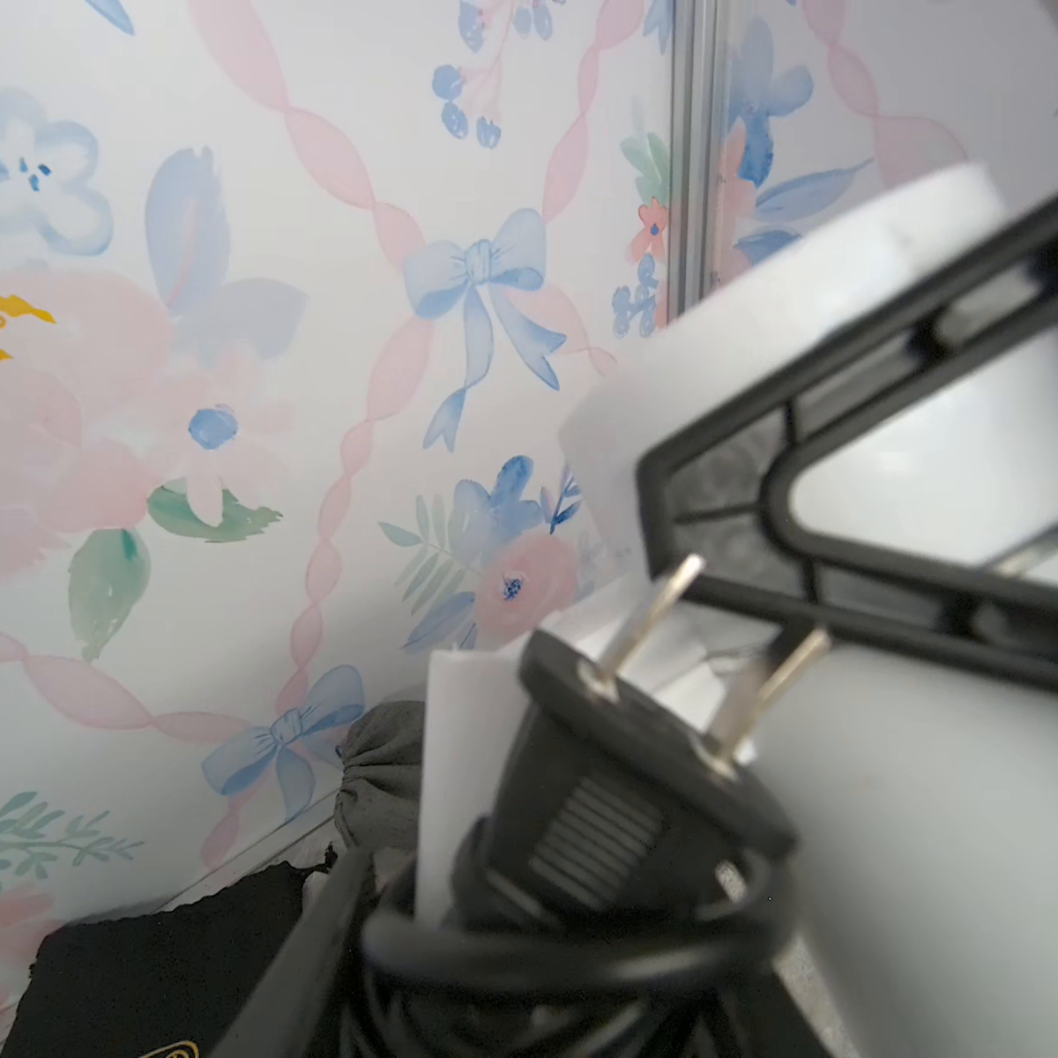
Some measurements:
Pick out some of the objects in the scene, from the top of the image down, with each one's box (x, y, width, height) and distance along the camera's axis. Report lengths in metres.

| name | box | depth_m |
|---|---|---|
| gray fabric pouch | [334, 701, 91, 151] | 0.440 |
| black fabric bag | [2, 864, 312, 194] | 0.422 |

